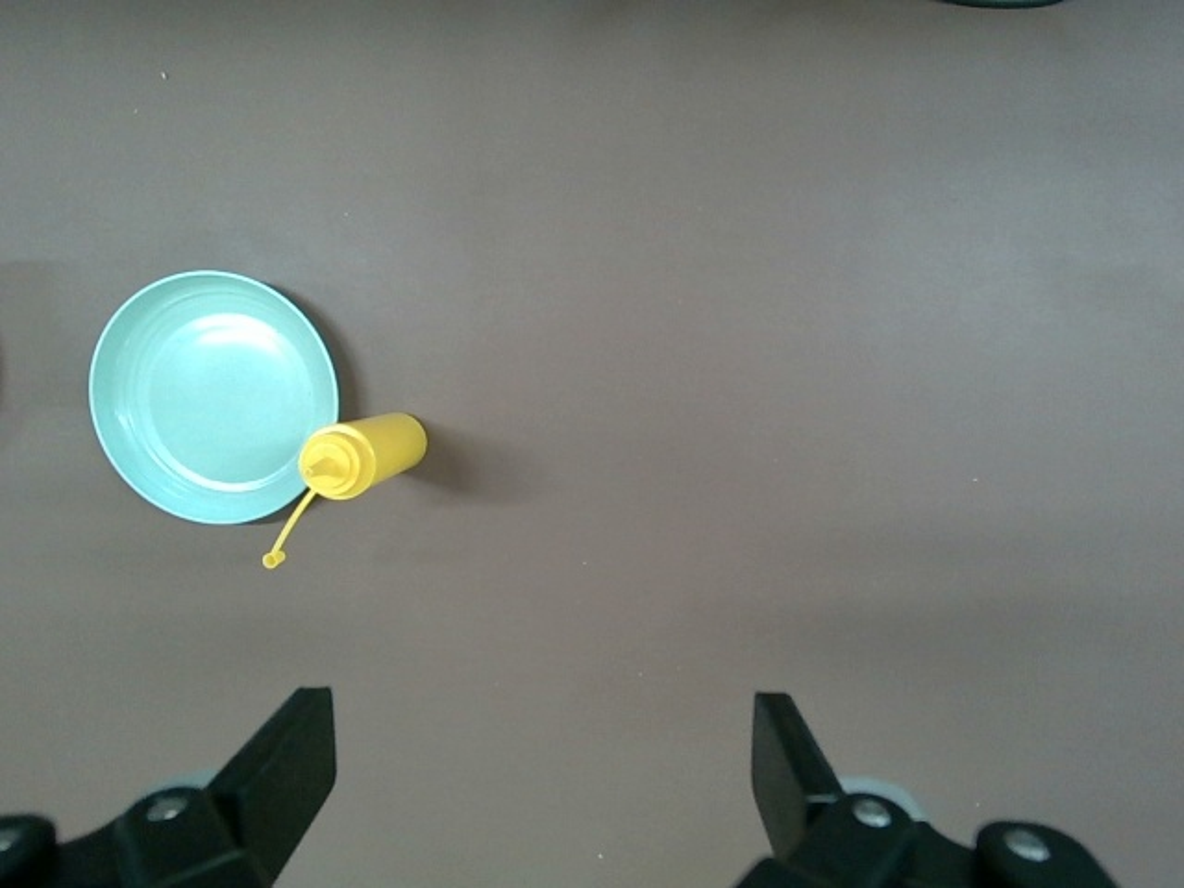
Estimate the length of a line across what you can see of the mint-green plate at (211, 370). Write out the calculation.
Actual span ≈ 20.0 cm
Edge pixels: (157, 504), (264, 285)
Span in the image = sqrt((264 - 157)^2 + (504 - 285)^2) = 244 px
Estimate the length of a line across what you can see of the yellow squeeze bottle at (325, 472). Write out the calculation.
Actual span ≈ 4.0 cm
Edge pixels: (305, 444), (344, 498)
Span in the image = sqrt((344 - 305)^2 + (498 - 444)^2) = 67 px
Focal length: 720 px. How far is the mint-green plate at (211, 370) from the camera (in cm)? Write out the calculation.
Depth = focal length * actual span / span in the image = 720 * 20.0 / 244 = 59.0 cm
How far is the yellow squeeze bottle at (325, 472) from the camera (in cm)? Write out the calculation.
Depth = focal length * actual span / span in the image = 720 * 4.0 / 67 = 43.0 cm
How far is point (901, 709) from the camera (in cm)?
59.9
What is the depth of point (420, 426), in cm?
57.6
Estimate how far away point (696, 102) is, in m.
0.548
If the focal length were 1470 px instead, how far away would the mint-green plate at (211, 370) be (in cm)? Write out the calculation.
Depth = focal length * actual span / span in the image = 1470 * 20.0 / 244 = 120.5 cm
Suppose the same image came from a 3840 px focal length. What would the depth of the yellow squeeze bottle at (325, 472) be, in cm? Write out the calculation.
Depth = focal length * actual span / span in the image = 3840 * 4.0 / 67 = 229.3 cm
